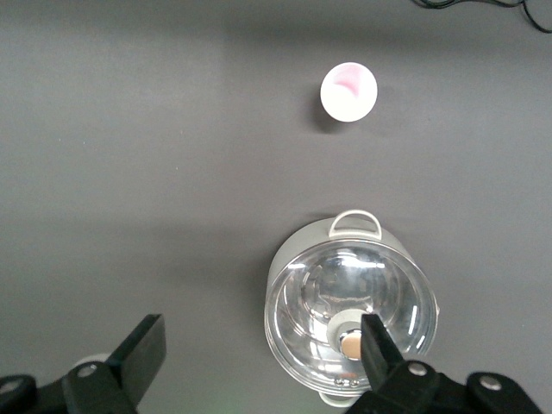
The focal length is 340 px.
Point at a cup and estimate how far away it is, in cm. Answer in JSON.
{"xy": [349, 91], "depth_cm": 52.3}
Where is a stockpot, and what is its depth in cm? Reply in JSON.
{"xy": [349, 311], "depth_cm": 42.7}
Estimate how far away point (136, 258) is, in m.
0.60
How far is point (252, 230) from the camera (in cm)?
58.4
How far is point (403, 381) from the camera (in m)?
0.10
